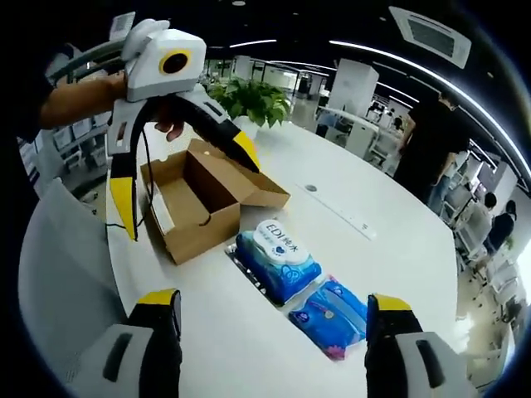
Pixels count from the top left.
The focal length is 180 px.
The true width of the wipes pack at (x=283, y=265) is 13.1 cm.
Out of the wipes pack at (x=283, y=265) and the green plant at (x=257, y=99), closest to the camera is the wipes pack.
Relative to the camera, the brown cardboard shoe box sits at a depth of 43.2 cm.
